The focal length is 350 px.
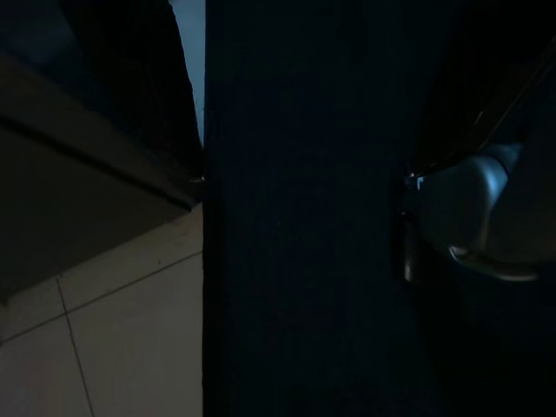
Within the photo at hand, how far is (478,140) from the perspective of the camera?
3.17 inches

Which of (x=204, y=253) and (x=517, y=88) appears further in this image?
(x=204, y=253)

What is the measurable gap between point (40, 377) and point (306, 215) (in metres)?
0.708

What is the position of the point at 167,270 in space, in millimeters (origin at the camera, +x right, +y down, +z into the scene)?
(-230, 114, 708)

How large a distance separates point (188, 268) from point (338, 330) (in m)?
0.313

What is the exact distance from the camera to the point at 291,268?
0.629m

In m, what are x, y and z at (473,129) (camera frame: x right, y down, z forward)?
(0.045, -0.020, 0.079)

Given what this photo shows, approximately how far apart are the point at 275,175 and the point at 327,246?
17.1cm

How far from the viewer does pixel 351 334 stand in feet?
1.914

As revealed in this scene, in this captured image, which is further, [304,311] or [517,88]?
[304,311]

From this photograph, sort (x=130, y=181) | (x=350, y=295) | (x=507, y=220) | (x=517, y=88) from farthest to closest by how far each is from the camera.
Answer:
(x=350, y=295), (x=130, y=181), (x=507, y=220), (x=517, y=88)

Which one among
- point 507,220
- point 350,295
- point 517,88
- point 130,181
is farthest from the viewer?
point 350,295

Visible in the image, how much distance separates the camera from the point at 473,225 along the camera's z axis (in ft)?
0.865

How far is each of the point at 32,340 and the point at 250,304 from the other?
55.3cm

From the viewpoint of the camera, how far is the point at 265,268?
640mm

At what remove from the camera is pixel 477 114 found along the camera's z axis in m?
0.075

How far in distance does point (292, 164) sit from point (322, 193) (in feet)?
0.274

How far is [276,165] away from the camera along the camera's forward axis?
0.678 meters

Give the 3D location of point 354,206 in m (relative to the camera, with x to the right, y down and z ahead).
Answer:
(0.138, -0.016, 0.628)

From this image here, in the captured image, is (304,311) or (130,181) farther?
(304,311)

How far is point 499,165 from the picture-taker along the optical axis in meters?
0.242

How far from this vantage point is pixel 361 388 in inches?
22.25

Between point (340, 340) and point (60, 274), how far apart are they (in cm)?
62.3
